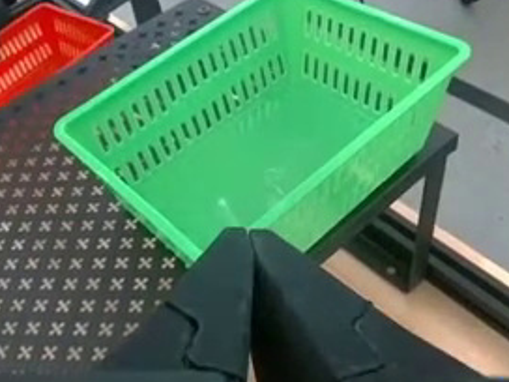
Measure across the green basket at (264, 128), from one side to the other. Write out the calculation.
Actual size ~ 11.2 cm
Edges: (204, 26), (360, 202)
Size in pixels = sqrt((360 - 204)**2 + (202 - 26)**2) = 235 px
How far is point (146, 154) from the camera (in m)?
0.305
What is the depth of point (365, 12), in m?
0.289
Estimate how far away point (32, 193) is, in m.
0.323
